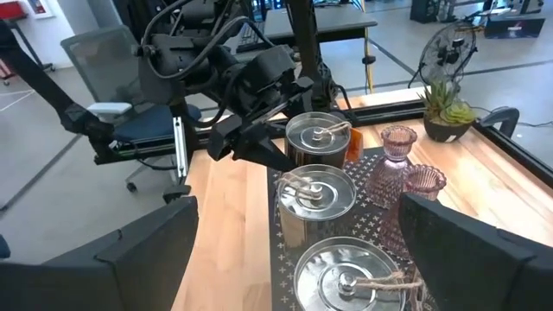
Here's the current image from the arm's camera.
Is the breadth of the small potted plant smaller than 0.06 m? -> Nope
